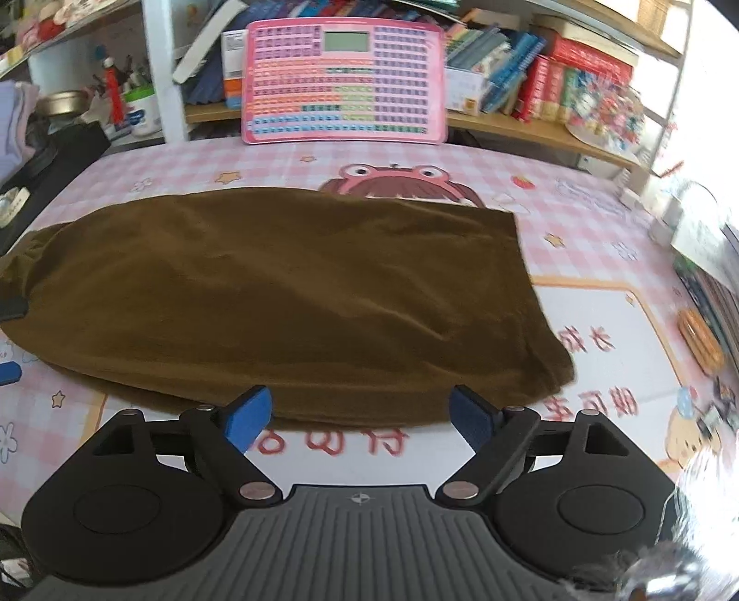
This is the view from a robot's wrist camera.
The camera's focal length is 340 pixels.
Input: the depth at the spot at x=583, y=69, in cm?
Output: 44.8 cm from the camera.
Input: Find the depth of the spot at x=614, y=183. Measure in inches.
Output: It's roughly 19.5 in from the lens.
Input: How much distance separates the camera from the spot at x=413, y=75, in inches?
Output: That's 17.3 in.
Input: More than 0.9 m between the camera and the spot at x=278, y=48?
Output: No
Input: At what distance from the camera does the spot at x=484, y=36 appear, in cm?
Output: Looks like 42.5 cm.
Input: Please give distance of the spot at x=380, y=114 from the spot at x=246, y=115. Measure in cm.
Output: ~20.3 cm
